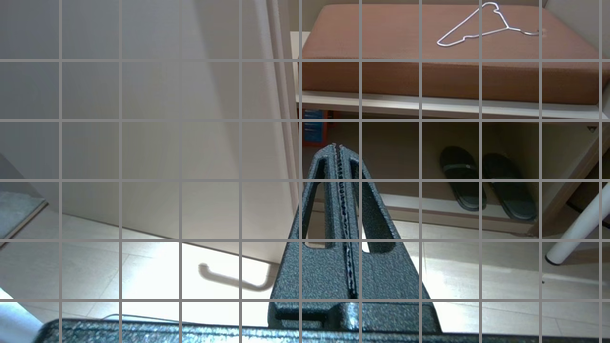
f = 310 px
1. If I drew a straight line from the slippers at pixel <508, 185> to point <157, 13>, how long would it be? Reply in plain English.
Somewhere around 1022 mm.
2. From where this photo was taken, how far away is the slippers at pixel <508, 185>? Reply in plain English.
The camera is 947 mm from the slippers at pixel <508, 185>.
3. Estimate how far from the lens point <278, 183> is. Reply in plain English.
About 666 mm from the camera.
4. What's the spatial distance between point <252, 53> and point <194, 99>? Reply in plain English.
About 163 mm, straight-line.
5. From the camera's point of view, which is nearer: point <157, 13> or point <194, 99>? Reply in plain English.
It looks like point <157, 13> is nearer.
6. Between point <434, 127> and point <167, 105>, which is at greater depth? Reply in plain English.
Looks like point <434, 127>.
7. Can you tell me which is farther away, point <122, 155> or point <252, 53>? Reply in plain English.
Point <122, 155> is further away.
